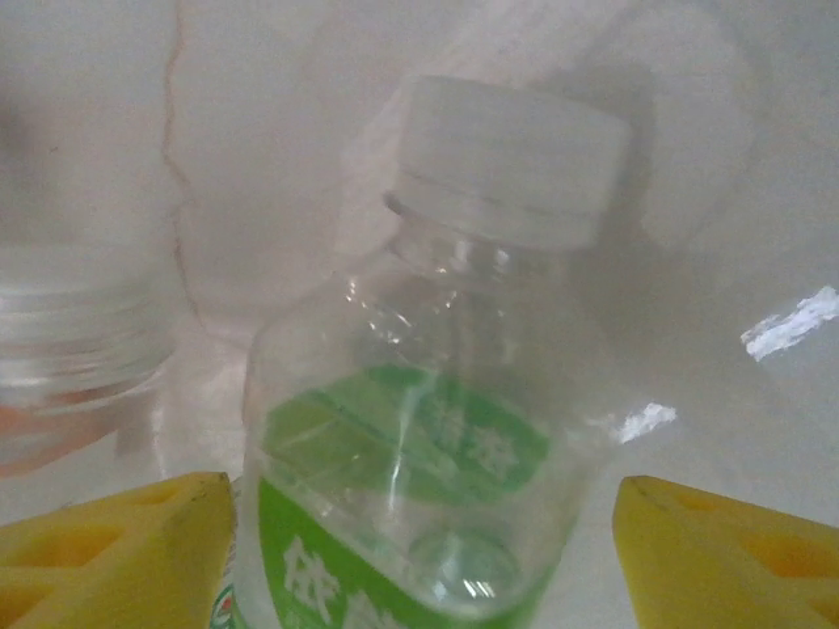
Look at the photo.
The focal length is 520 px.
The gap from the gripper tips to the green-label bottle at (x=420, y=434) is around 0.02 m.
